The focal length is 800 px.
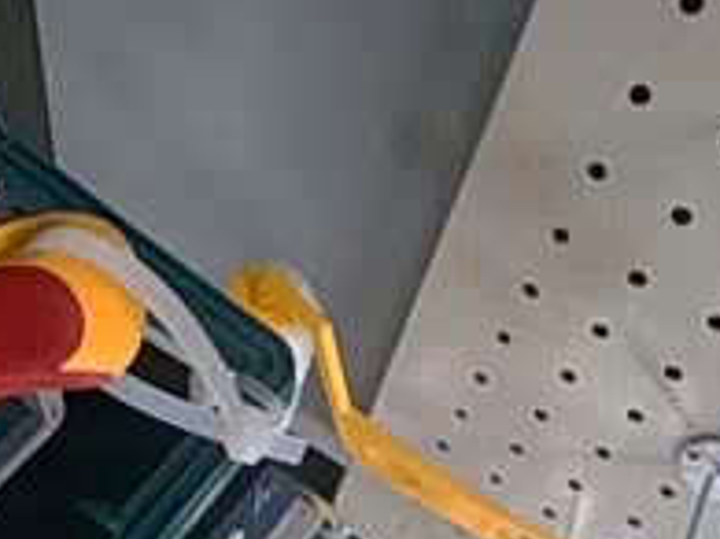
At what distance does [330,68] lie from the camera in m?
0.34

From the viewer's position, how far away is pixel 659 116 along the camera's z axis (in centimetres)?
23.8

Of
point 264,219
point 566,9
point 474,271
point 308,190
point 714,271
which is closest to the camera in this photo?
point 566,9

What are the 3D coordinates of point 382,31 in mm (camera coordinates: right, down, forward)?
(8, -91, 314)

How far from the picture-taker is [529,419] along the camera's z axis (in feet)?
1.12

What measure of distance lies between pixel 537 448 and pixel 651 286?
4.27 inches

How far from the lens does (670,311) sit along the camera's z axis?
273 millimetres

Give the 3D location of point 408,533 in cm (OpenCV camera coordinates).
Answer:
(2.7, 15.1, 44.9)

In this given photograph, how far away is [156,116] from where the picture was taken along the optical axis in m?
0.42

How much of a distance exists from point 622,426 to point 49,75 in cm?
35.3

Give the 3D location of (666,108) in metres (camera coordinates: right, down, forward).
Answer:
(0.087, -0.045, 0.236)

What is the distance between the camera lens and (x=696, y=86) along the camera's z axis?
0.23 m

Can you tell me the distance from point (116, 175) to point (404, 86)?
0.726ft

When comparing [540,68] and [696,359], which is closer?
[540,68]

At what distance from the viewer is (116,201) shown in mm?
490

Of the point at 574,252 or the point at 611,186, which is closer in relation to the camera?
the point at 611,186

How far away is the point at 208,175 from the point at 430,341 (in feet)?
0.51

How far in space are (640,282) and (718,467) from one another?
80mm

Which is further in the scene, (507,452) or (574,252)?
(507,452)

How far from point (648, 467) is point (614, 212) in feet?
0.38

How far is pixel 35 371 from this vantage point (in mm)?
107

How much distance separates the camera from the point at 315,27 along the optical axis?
0.33 m

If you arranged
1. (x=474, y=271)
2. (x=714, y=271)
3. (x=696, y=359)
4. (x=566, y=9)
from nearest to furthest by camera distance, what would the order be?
(x=566, y=9) < (x=714, y=271) < (x=696, y=359) < (x=474, y=271)
